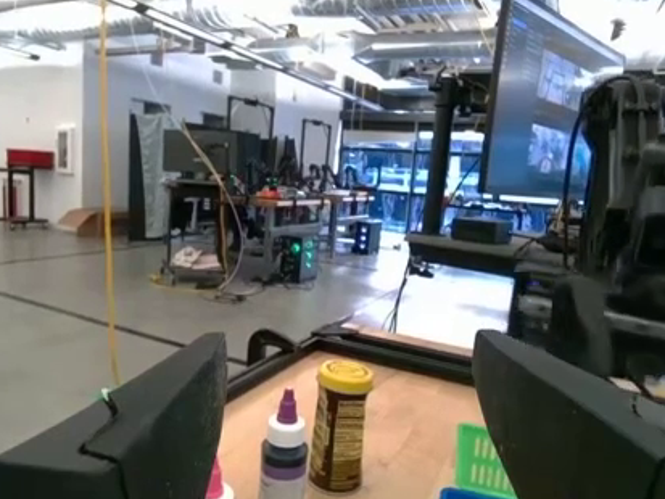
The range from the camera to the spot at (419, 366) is 76.2 cm.
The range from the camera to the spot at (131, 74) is 584.4 cm.
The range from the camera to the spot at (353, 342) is 83.9 cm.
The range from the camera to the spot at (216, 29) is 544.7 cm.
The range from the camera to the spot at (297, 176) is 555.2 cm.
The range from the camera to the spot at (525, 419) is 8.8 cm.
